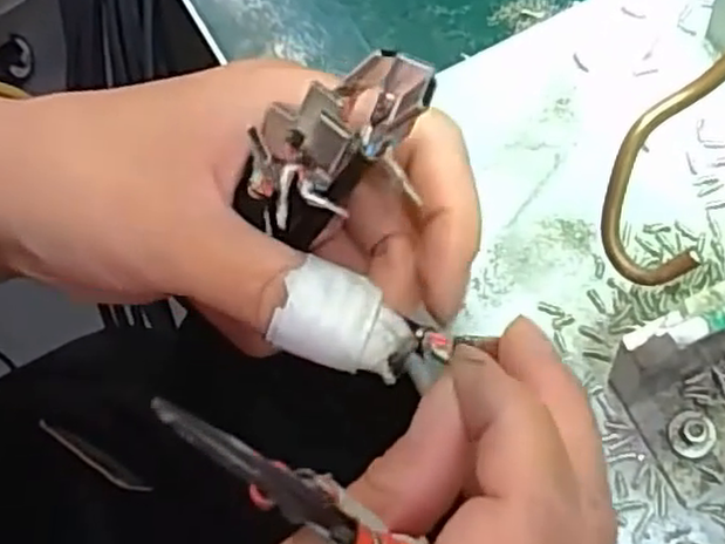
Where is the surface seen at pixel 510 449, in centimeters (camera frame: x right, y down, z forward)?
(2.6, 3.1, 14.1)

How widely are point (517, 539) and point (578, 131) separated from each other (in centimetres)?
15.5

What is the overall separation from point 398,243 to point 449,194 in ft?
0.076

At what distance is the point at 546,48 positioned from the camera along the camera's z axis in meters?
0.263

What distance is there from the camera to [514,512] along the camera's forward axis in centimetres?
13.2

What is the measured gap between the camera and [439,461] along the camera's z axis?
0.522ft

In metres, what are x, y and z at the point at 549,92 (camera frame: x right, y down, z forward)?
(0.061, -0.058, 0.258)

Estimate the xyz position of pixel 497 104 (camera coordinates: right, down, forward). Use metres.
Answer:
(0.044, -0.053, 0.259)

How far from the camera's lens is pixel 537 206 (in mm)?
244

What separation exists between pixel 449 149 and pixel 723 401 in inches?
4.05

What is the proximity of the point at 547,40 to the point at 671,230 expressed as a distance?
7.8cm

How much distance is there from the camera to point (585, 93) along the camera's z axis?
256mm

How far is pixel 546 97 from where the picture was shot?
0.257 m

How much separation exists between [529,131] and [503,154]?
0.038ft

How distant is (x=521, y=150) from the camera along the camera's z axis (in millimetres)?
252

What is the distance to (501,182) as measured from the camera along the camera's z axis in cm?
25.0

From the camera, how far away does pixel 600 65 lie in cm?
25.8

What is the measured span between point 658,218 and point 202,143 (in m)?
0.133
